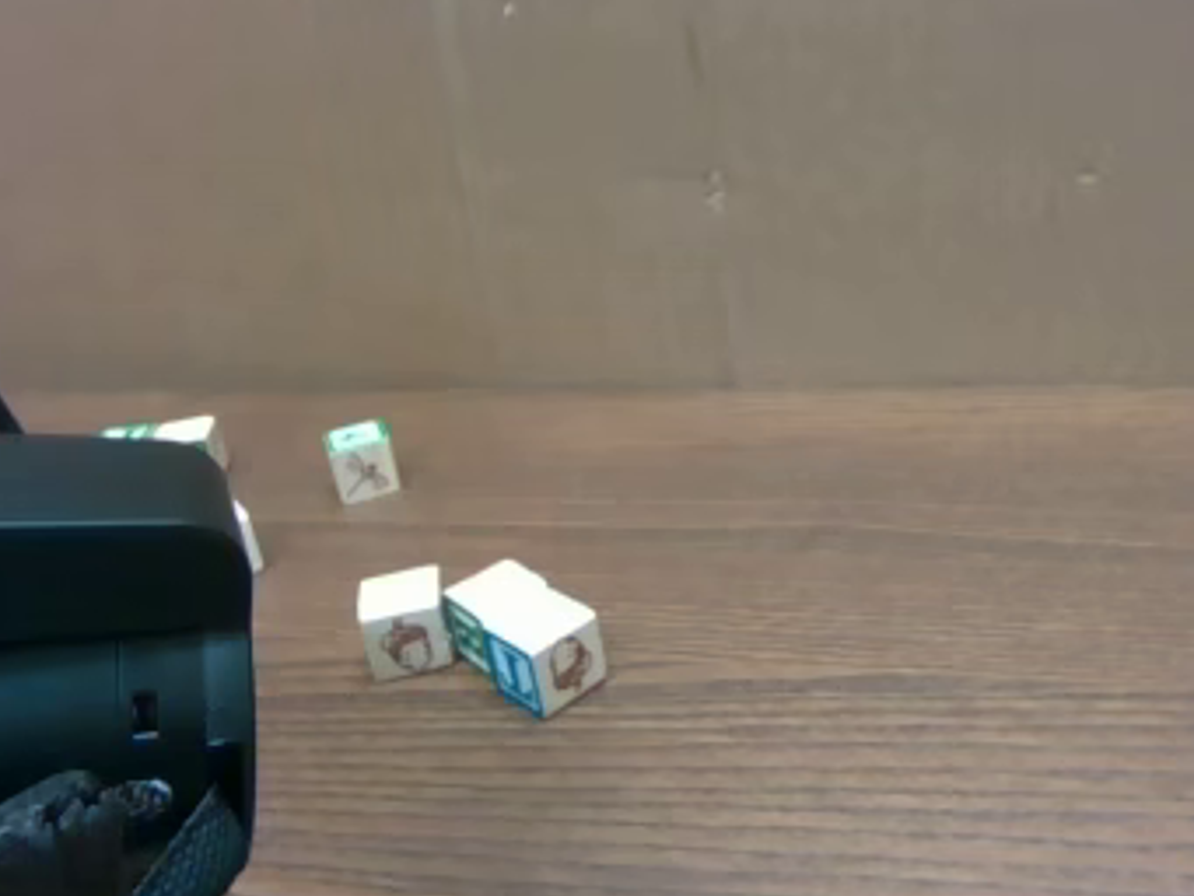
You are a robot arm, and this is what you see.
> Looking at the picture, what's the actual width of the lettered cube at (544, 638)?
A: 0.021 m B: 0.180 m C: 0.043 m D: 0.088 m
C
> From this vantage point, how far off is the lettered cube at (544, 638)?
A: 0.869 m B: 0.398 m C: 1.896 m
B
